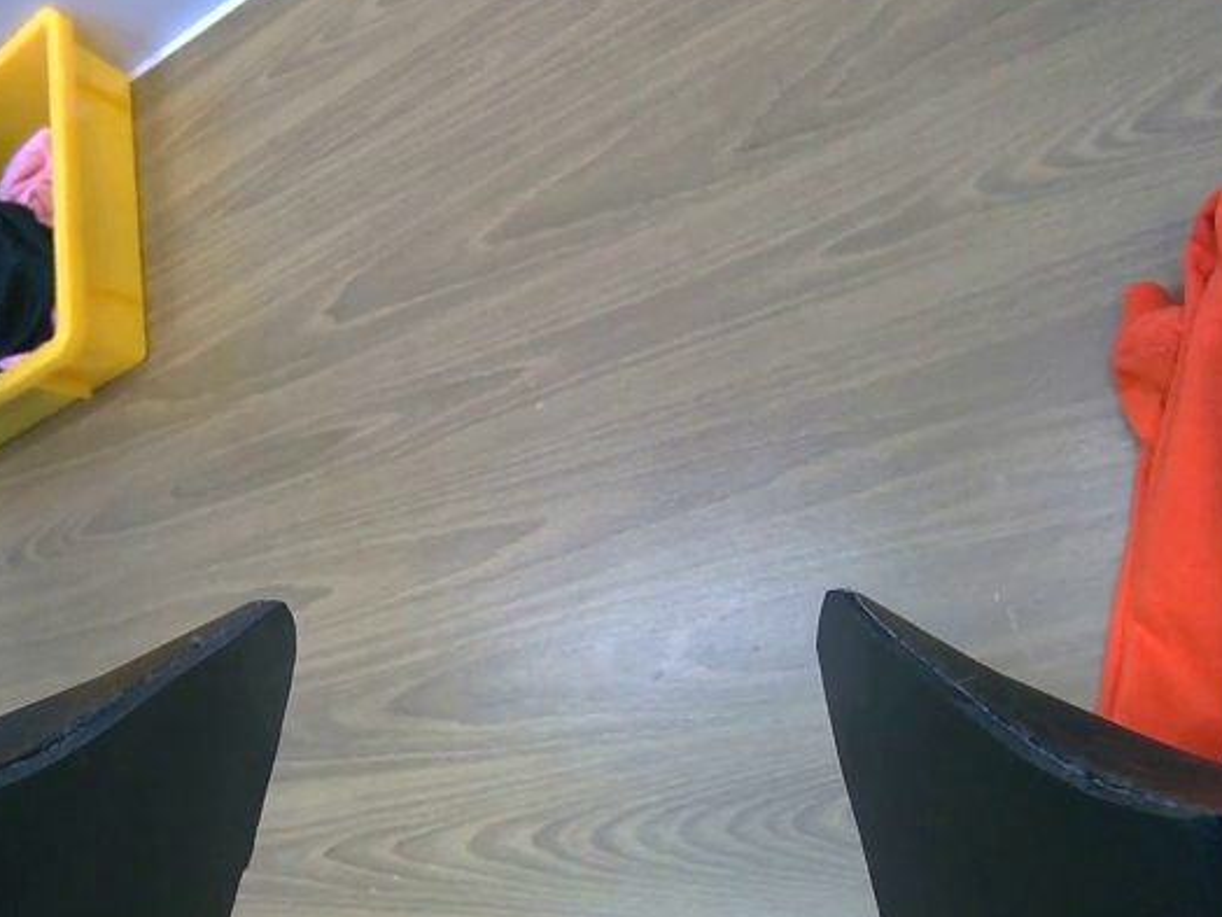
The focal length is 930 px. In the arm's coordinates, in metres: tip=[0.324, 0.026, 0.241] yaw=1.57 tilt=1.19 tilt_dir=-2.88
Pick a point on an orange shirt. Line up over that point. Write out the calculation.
Orange shirt: pixel (1213, 444)
Where the gripper would land: (894, 667)
Offset right in the image ≈ 0.102 m
Offset up in the image ≈ 0.055 m
Image right, in the arm's axes = (cos(yaw), sin(yaw)) = (cos(1.57), sin(1.57)) = (0.001, 1.000)
Image up, in the arm's axes = (-sin(yaw), cos(yaw)) = (-1.000, 0.001)
Move = offset right · image right + offset up · image up = 0.102 · (0.001, 1.000) + 0.055 · (-1.000, 0.001) = (-0.055, 0.102) m
New position = tip + move = (0.324, 0.026) + (-0.055, 0.102) = (0.269, 0.128) m
Distance to move = √((-0.055)² + 0.102²) = 0.116 m
Lined up already (within 0.02 m)? 0.116 ≥ 0.02, so no
